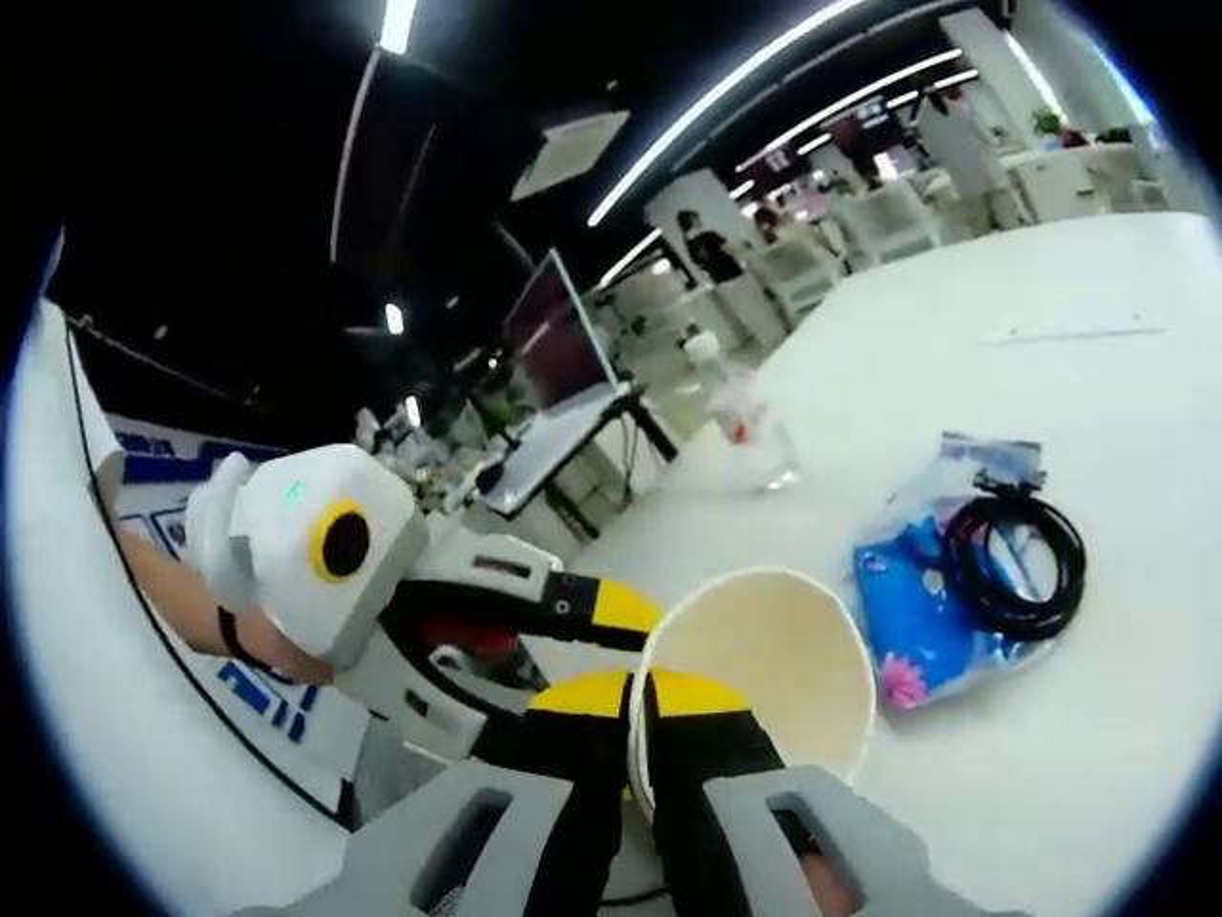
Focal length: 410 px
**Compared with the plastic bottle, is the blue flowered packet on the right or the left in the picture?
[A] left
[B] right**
B

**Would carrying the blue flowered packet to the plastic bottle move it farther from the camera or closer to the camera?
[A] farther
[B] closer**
A

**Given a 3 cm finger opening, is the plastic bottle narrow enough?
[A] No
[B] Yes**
A

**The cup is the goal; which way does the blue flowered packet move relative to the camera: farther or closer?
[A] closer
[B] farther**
A

